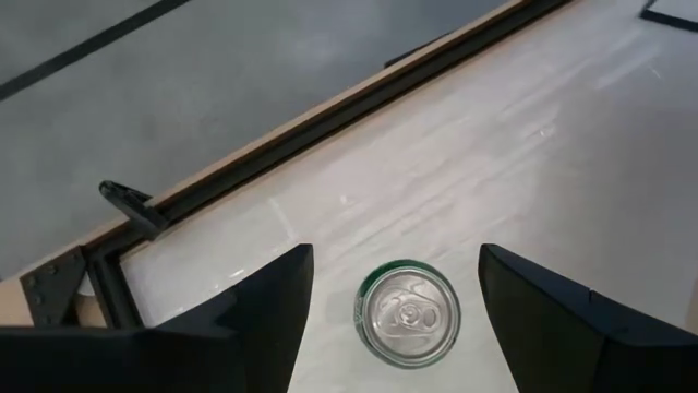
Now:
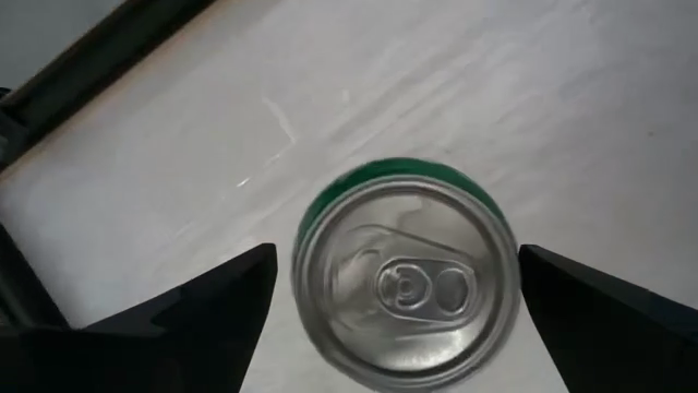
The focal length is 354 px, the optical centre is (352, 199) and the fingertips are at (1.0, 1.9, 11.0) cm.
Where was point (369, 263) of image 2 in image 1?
[394, 304]
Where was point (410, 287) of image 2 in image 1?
[412, 314]
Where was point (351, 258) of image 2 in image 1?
[387, 302]
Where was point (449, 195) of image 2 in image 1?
[429, 277]
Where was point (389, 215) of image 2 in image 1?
[405, 284]
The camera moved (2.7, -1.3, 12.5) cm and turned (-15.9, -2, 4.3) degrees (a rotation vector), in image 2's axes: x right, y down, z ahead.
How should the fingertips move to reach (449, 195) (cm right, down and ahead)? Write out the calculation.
In image 1: (429, 277)
Lens distortion: small, but the parallax is too slight for a reliable depth
Estimated depth ≈ 9.1 cm
Right of the camera = (x − centre x) × depth / focal length = (449 − 352) × 9.1 / 354 = 2.5 cm
Down from the camera = (y − centre y) × depth / focal length = (195 − 199) × 9.1 / 354 = -0.1 cm
Offset = (right, down, depth) − fingertips = (2.5, -0.1, 9.1) − (1.0, 1.9, 11.0) = (1.5, -2.0, -1.9) cm
Would closing now pinch that exact spot? no
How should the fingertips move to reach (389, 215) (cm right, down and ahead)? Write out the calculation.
In image 1: (405, 284)
Lens distortion: small, but the parallax is too slight for a reliable depth
Estimated depth ≈ 9.2 cm
Right of the camera = (x − centre x) × depth / focal length = (389 − 352) × 9.2 / 354 = 1.0 cm
Down from the camera = (y − centre y) × depth / focal length = (215 − 199) × 9.2 / 354 = 0.4 cm
Offset = (right, down, depth) − fingertips = (1.0, 0.4, 9.2) − (1.0, 1.9, 11.0) = (0.0, -1.5, -1.8) cm
Would closing now pinch that exact spot? no
